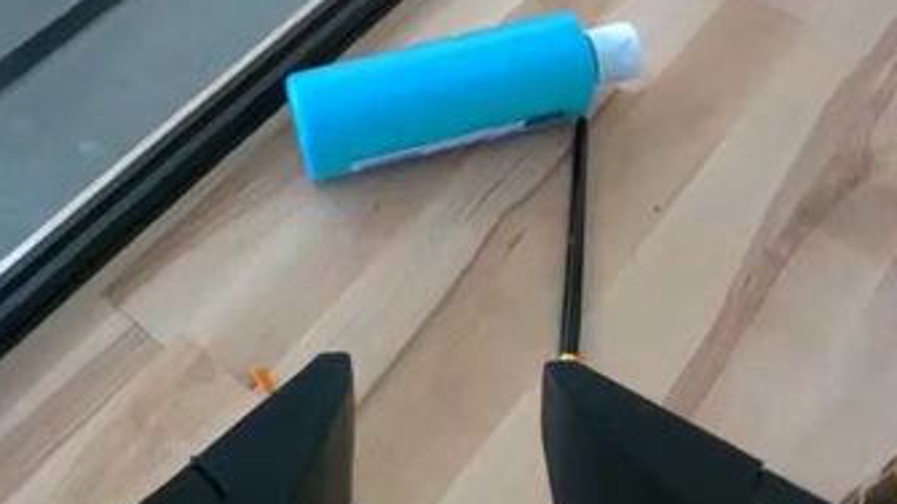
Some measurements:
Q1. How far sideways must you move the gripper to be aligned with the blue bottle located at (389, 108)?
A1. 2mm left

